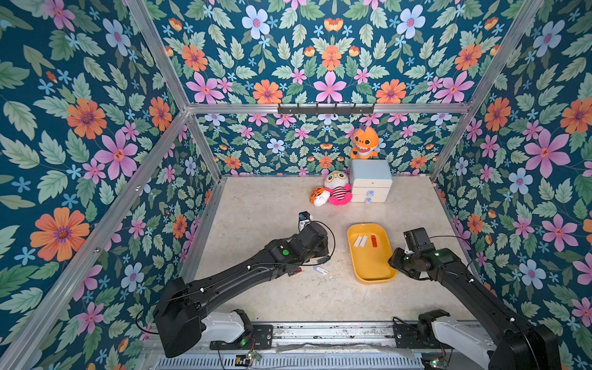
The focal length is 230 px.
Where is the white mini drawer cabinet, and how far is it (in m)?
(371, 179), 1.006 m
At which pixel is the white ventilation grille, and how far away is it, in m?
(159, 362), 0.713 m
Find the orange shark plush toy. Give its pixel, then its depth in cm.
(365, 141), 98.3 cm
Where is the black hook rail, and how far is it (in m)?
(317, 110), 0.938 m
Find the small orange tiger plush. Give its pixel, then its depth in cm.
(319, 196), 105.7 cm
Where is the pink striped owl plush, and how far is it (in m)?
(336, 182), 1.111 m
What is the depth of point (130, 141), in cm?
70.1
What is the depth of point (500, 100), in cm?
82.5
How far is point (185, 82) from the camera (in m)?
0.881
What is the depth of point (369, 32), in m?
0.754
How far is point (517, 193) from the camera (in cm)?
76.5
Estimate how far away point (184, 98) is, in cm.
91.9
